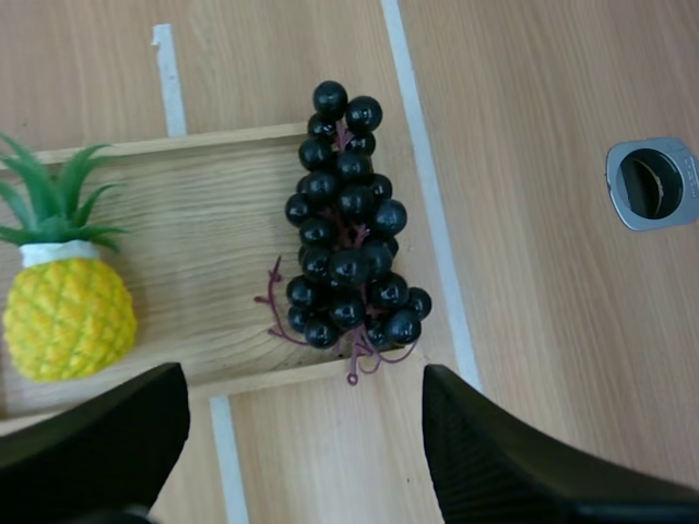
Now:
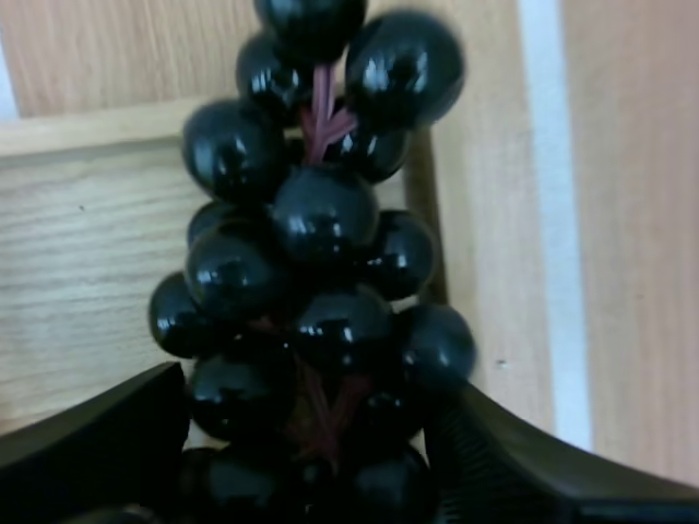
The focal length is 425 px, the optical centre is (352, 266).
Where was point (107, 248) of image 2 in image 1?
[224, 182]
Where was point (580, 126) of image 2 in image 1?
[432, 141]
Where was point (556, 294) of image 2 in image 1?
[429, 214]
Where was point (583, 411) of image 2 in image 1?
[448, 272]
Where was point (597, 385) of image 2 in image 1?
[453, 259]
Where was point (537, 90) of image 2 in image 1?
[413, 126]
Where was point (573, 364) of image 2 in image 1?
[440, 248]
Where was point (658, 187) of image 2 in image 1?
[469, 167]
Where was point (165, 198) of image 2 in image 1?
[252, 161]
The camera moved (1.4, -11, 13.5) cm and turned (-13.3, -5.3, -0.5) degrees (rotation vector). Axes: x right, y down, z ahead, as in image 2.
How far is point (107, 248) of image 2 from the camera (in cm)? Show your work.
In image 1: (224, 182)
Lens distortion: small
Corrected for the turn = (224, 182) rotated by (13.3, 5.3, 0.5) degrees = (259, 75)
Disparity in y = 75 - 248 = -173 px
Pixels from centre = 75 - 266 = -191 px
Depth = (focal length × move down - pixels from centre × move ahead) / disparity = (425 × (-11) - (-191) × 13.5) / (-173) = (-4675 - (-2578.5)) / (-173) = -2096.5 / (-173) = 12.1 cm
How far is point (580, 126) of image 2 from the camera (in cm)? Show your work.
In image 1: (432, 141)
Lens distortion: small
Corrected for the turn = (432, 141) rotated by (13.3, 5.3, 0.5) degrees = (486, 20)
Disparity in y = 20 - 126 = -106 px
Pixels from centre = 20 - 266 = -246 px
Depth = (focal length × move down - pixels from centre × move ahead) / disparity = (425 × (-11) - (-246) × 13.5) / (-106) = (-4675 - (-3321)) / (-106) = -1354 / (-106) = 12.8 cm
